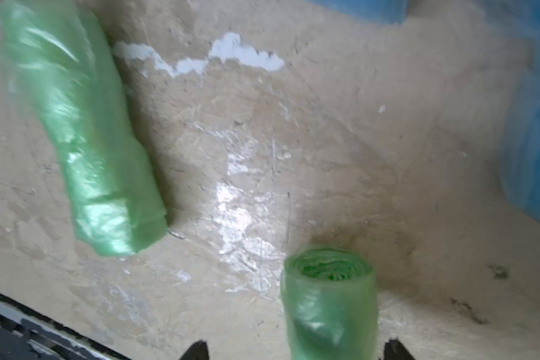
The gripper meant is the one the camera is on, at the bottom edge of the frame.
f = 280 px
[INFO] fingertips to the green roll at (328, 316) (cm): 2
